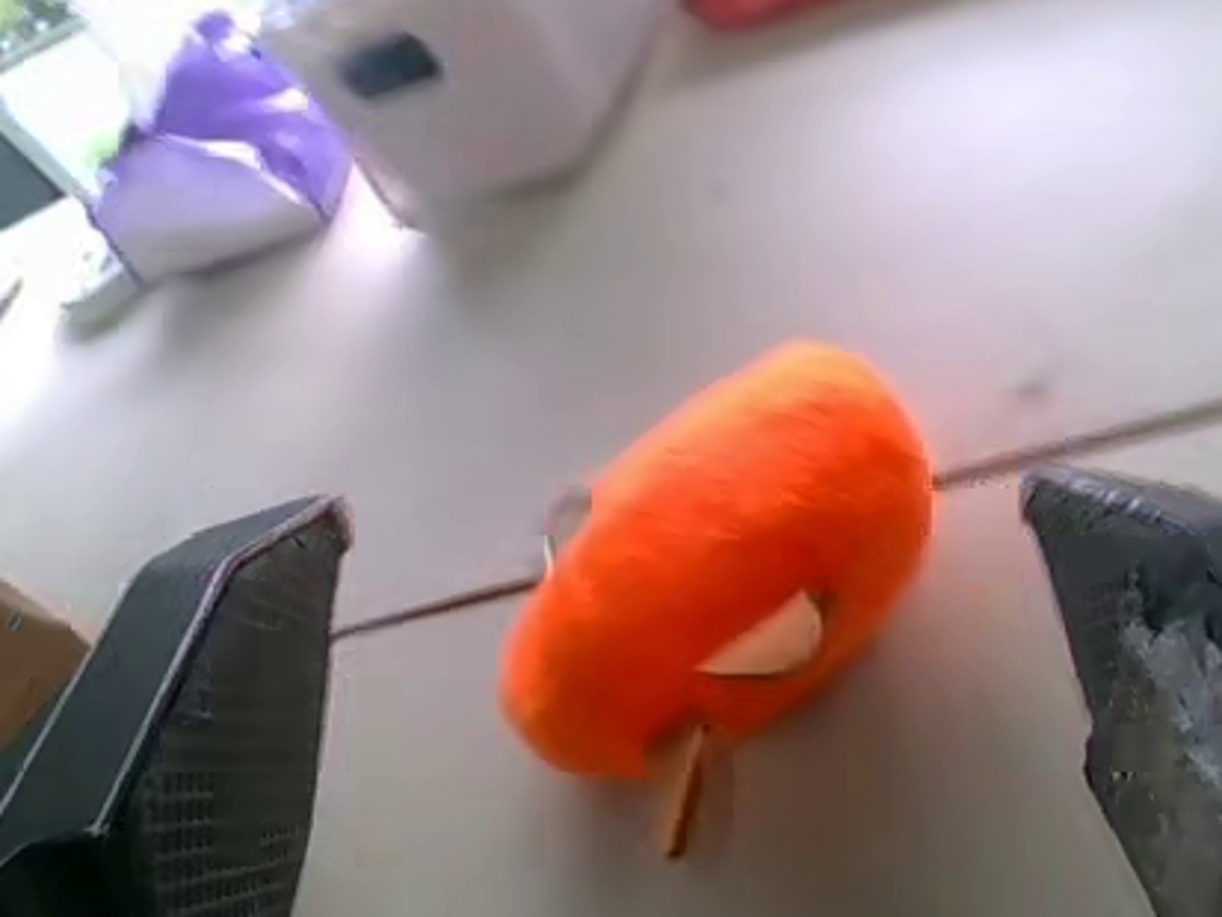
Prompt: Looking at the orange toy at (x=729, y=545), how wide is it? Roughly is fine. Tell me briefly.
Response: Something like 5 cm.

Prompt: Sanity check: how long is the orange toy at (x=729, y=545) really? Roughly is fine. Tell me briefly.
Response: Somewhere around 9 cm.

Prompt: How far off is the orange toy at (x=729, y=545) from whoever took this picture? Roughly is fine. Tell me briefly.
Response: Somewhere near 18 cm.

